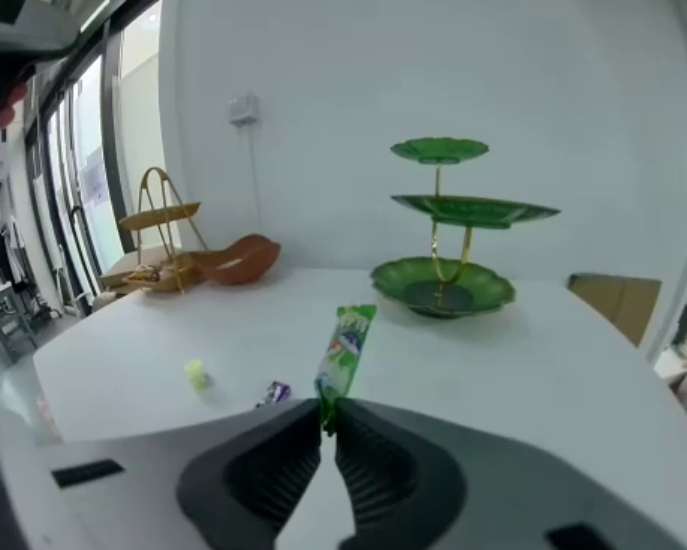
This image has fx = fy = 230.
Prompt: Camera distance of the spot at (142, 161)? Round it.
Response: 105 cm

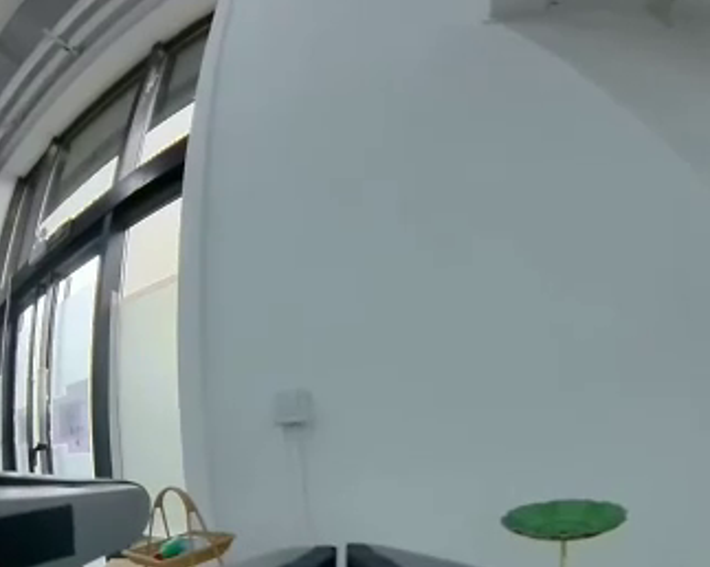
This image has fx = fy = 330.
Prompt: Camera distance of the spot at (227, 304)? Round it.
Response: 93 cm

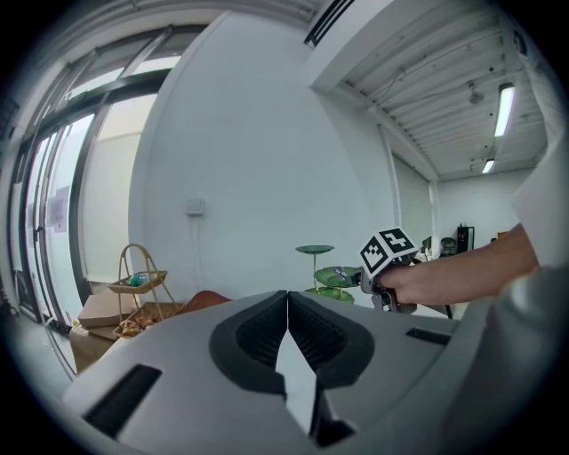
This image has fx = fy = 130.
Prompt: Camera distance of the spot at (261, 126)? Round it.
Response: 73 cm

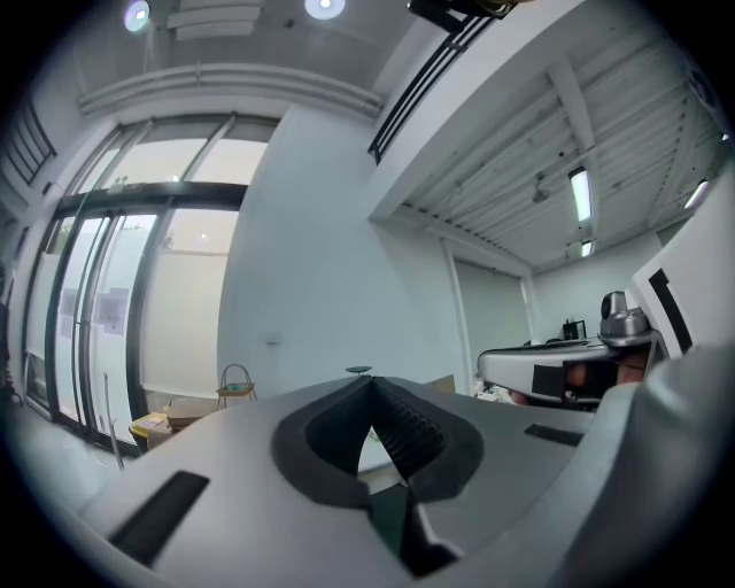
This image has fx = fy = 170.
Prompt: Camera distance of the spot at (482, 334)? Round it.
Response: 247 cm

